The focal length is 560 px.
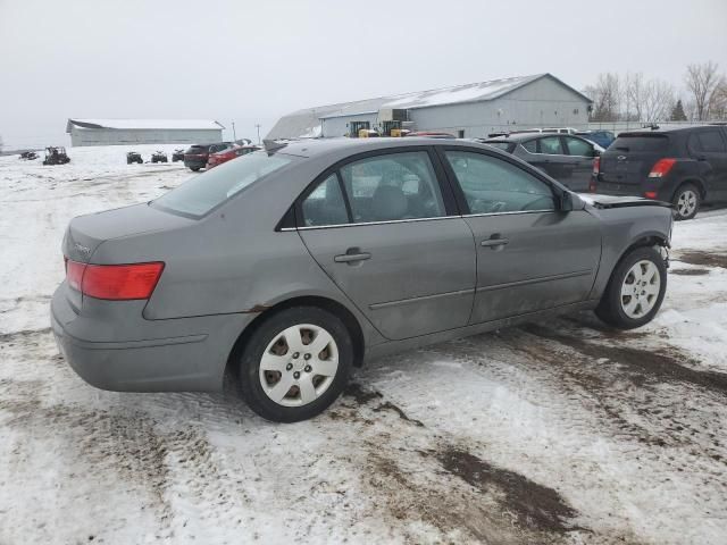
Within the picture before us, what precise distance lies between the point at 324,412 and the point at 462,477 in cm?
96

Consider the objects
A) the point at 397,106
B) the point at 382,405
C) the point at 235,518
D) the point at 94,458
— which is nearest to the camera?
the point at 235,518

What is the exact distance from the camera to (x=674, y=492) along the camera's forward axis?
98.6 inches

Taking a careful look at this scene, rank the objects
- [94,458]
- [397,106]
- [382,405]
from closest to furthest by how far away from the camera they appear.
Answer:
[94,458]
[382,405]
[397,106]

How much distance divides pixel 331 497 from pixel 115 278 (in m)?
1.44

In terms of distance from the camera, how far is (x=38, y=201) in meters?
14.9

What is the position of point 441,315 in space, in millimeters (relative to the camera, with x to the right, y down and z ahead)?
(487, 267, 3473)

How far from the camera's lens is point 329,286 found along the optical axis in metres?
3.03

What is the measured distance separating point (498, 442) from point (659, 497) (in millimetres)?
761

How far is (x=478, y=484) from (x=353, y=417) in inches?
34.5

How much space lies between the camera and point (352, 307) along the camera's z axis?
3.14 metres

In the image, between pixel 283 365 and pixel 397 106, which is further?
pixel 397 106

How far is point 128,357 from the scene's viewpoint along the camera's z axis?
8.79 ft

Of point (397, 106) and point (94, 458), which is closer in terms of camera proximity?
point (94, 458)

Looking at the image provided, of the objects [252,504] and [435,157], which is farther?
[435,157]

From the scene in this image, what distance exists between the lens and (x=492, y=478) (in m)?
2.62

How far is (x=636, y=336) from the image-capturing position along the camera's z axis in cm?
437

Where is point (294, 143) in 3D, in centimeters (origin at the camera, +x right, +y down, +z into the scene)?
(-47, -87, 376)

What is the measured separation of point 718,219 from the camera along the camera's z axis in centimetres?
957

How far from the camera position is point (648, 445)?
286 centimetres

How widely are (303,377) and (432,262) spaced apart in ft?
3.35

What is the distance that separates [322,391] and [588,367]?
75.3 inches

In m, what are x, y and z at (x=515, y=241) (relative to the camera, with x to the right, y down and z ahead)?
(1.01, -0.21, 3.69)
